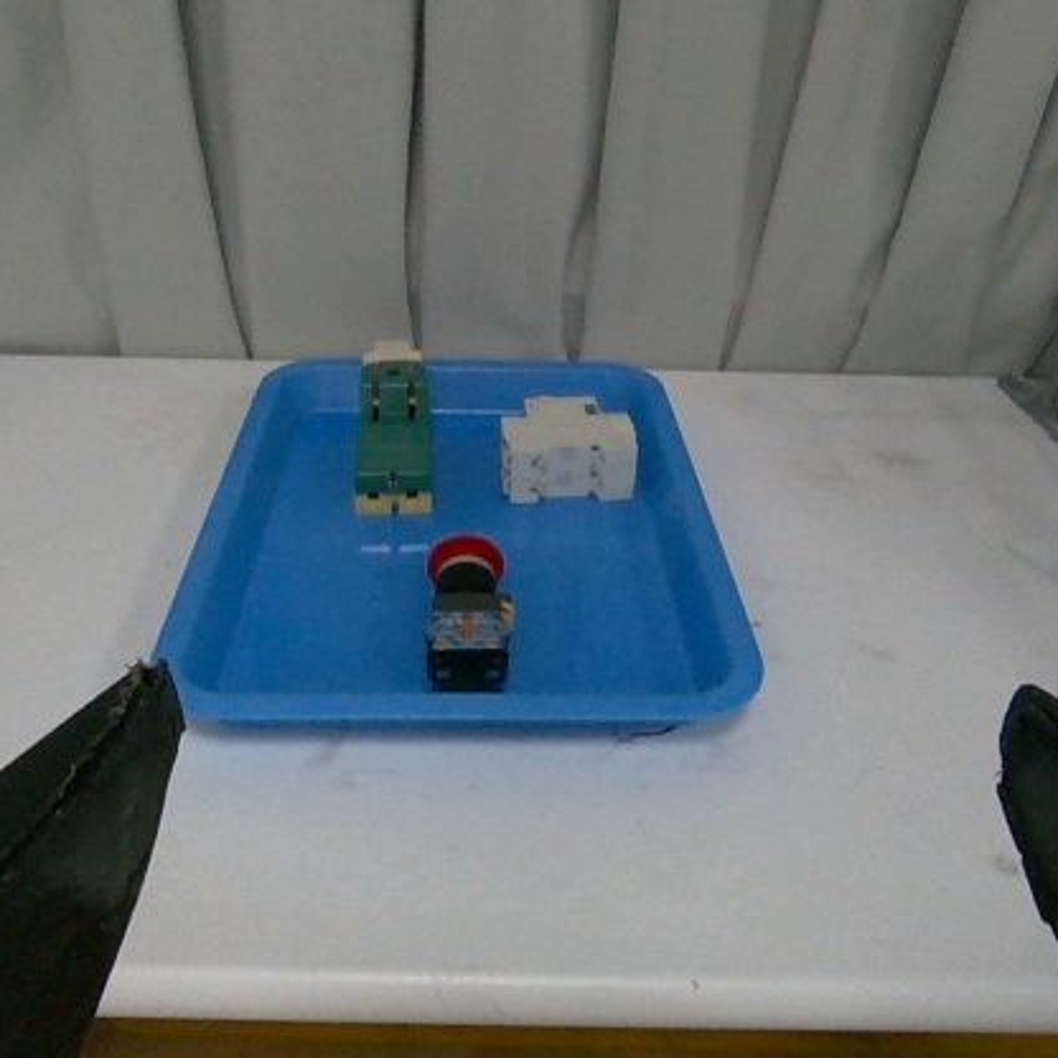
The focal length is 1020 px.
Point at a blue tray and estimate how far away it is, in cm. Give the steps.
Location: (306, 598)
Endpoints: (198, 540), (719, 547)
Size in the image = sqrt((719 - 198)^2 + (547 - 540)^2) = 521 px
Real size ≈ 26.3 cm
Distance from the camera = focal length * real size / size in the image = 1020 * 26.3 / 521 = 51.5 cm
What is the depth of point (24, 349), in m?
0.74
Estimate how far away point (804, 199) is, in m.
0.67
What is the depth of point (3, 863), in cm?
7.1
